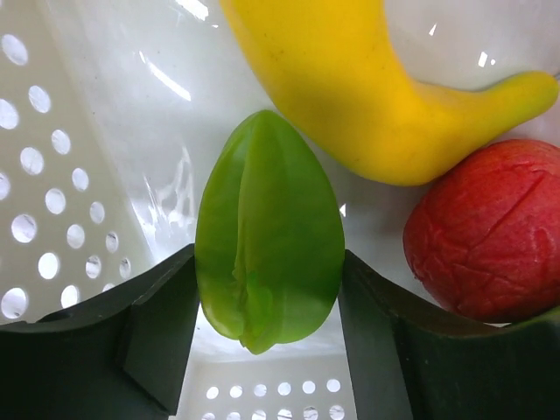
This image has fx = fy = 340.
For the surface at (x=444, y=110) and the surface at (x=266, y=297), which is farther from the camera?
the surface at (x=266, y=297)
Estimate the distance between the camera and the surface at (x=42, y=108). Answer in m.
~0.112 metres
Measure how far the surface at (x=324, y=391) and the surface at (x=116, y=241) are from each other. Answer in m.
~0.143 metres
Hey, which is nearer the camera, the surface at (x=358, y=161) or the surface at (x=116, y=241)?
the surface at (x=358, y=161)
